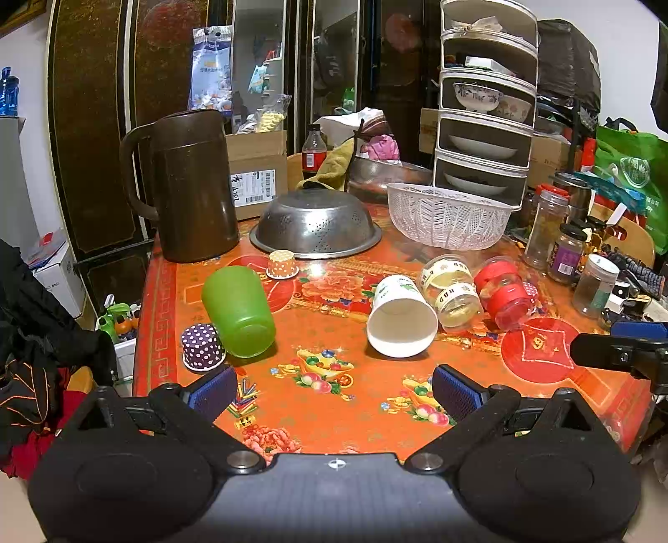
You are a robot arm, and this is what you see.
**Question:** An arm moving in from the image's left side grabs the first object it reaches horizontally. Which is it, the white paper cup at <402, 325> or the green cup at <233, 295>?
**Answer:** the green cup

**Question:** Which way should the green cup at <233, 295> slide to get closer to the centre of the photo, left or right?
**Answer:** right

